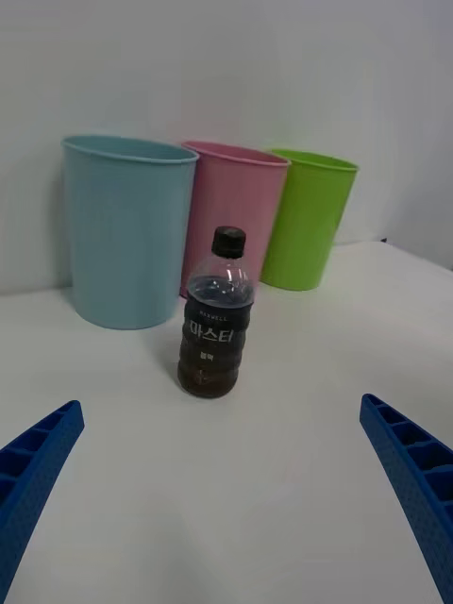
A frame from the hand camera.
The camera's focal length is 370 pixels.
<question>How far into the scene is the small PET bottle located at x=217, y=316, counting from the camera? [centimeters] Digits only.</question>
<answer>35.3</answer>
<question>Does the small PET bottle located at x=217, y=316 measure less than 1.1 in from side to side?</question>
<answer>No.</answer>
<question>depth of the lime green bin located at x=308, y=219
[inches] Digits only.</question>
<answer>24.4</answer>
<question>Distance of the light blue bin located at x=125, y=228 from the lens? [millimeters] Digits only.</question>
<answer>431</answer>
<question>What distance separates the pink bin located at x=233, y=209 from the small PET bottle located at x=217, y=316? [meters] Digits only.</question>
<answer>0.216</answer>
